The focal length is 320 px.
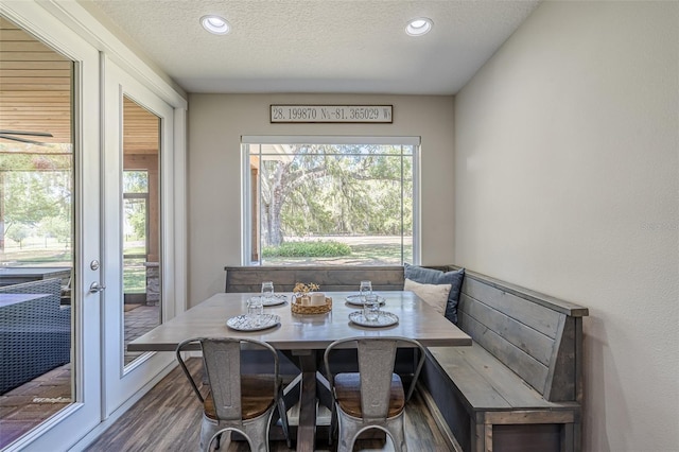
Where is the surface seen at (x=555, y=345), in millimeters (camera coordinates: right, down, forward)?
(1050, 580, 1554)

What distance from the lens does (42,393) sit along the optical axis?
171 cm

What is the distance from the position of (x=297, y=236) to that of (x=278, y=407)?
1.79 m

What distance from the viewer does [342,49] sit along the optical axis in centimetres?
232

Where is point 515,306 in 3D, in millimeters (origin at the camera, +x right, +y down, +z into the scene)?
(1057, 482, 1923)

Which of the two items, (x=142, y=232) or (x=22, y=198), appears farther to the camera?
(x=142, y=232)

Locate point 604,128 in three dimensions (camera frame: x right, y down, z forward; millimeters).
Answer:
(1206, -442, 1456)

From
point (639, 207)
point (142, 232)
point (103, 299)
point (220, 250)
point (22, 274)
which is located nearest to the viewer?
point (639, 207)

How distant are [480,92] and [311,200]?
1804mm

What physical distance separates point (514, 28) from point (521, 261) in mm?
1524

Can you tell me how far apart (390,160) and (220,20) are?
6.30 feet

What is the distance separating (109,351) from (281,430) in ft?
4.06

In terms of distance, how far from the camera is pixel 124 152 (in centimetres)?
234

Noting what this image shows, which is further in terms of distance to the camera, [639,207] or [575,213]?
[575,213]

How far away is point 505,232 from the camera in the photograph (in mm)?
2252

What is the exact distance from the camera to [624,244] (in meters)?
1.35

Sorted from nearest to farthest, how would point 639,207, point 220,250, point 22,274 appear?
1. point 639,207
2. point 22,274
3. point 220,250

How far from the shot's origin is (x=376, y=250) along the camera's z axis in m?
3.34

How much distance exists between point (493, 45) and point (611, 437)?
2.39 metres

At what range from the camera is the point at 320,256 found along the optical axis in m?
3.30

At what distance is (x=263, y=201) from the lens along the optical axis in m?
3.32

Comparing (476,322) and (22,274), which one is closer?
(22,274)

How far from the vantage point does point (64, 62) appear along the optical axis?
1.79 metres
